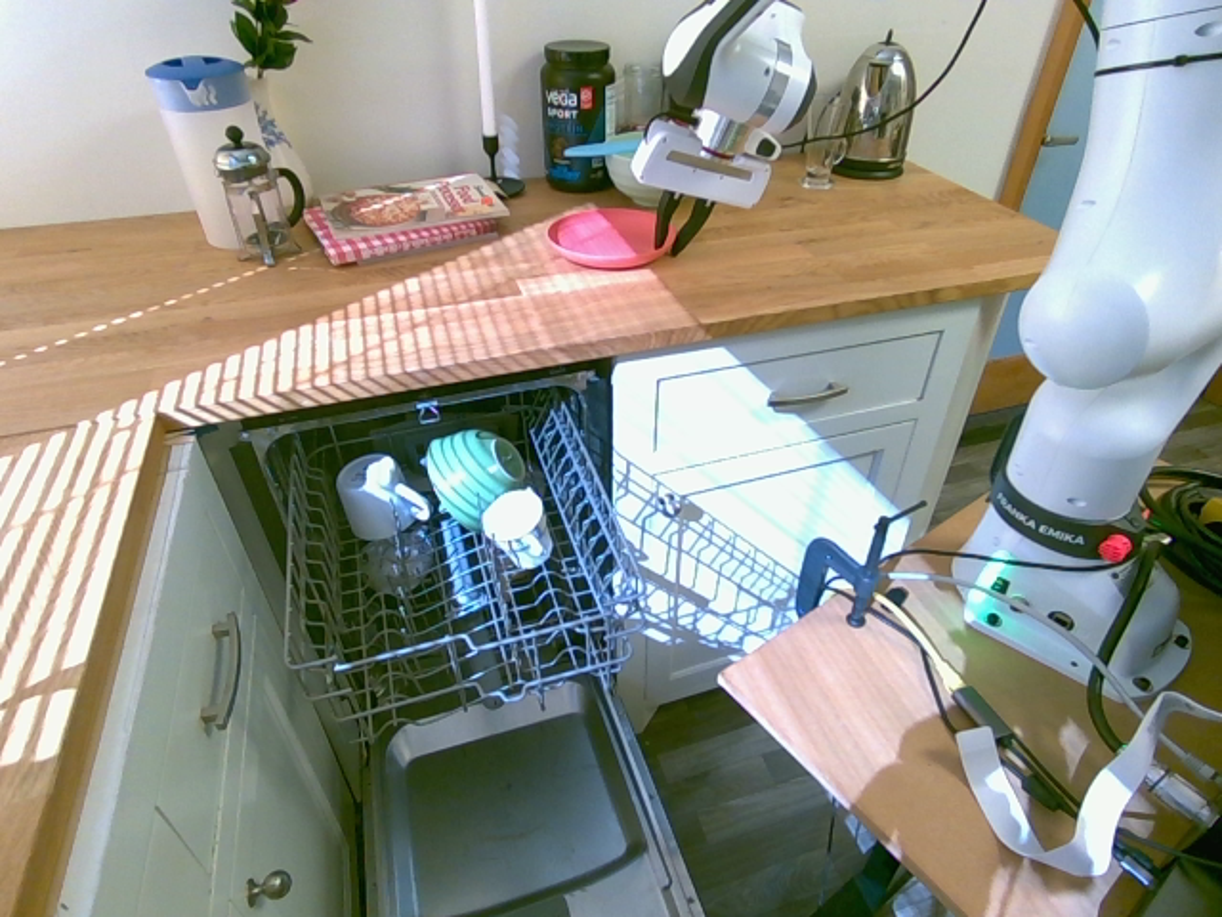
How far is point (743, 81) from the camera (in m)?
0.836
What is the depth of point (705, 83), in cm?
83.3
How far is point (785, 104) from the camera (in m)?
0.858
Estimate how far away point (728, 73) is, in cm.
82.8
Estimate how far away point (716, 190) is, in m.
1.047
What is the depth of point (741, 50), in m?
0.824
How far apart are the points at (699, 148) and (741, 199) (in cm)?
11.1
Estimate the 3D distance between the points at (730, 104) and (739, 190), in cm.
20.8
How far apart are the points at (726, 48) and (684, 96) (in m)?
0.067
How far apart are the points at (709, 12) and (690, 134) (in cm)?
19.9
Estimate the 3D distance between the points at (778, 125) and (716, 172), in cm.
15.4
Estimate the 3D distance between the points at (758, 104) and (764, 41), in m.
0.064
